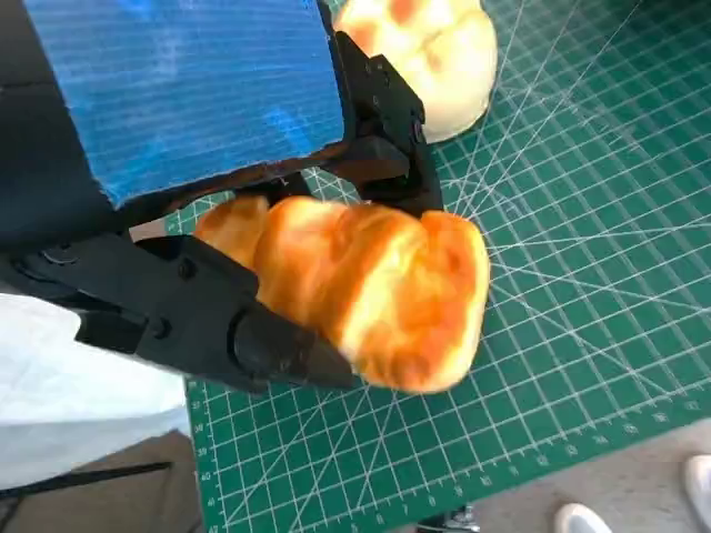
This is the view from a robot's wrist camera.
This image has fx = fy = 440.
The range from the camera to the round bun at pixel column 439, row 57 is 6.7 inches.
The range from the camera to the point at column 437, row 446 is 6.0 inches.
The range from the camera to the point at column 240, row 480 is 6.7 inches.
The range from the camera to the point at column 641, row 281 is 6.0 inches.
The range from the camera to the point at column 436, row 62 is 6.7 inches.
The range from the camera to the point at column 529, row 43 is 8.1 inches.
